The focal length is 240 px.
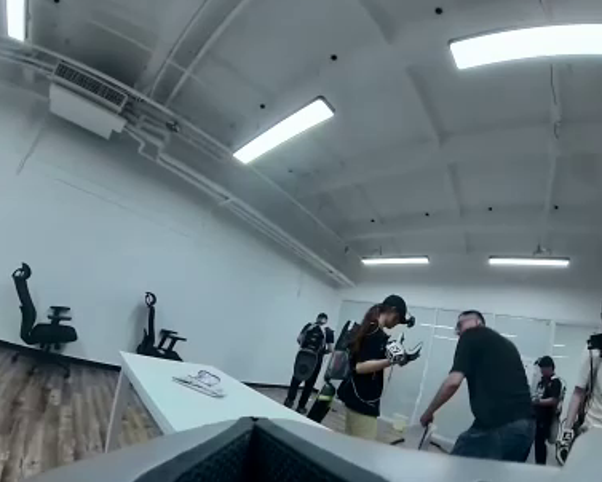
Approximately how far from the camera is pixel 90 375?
168.0 cm

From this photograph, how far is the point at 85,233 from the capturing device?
7.282ft

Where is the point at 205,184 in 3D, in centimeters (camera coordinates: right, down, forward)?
(-124.8, -80.5, 312.6)

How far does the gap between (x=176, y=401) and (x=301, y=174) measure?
404.3 centimetres

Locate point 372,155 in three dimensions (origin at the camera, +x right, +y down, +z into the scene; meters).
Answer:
(1.031, -1.232, 3.543)

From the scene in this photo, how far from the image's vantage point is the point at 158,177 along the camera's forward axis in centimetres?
307.6

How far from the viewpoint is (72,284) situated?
78.35 inches

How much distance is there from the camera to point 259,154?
2547 mm

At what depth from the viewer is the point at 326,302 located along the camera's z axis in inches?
223.45

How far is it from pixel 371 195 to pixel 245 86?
261.4 cm

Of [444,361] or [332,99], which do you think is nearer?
[332,99]

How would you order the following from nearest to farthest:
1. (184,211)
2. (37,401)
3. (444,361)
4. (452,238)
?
(37,401) < (184,211) < (444,361) < (452,238)

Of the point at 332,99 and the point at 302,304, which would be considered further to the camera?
the point at 302,304

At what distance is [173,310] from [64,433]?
220.7 centimetres

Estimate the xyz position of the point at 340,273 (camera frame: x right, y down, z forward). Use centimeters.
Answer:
(86.2, 68.0, 520.1)

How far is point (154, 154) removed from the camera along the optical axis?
2.716 meters

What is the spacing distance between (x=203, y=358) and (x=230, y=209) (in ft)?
7.642

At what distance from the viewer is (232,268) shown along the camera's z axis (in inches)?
149.04

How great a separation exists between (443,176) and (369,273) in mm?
2876

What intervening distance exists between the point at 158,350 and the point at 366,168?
3.759m

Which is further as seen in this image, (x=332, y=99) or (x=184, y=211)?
(x=184, y=211)

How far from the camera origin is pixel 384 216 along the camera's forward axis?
186.03 inches

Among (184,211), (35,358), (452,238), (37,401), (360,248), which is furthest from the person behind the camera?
(360,248)
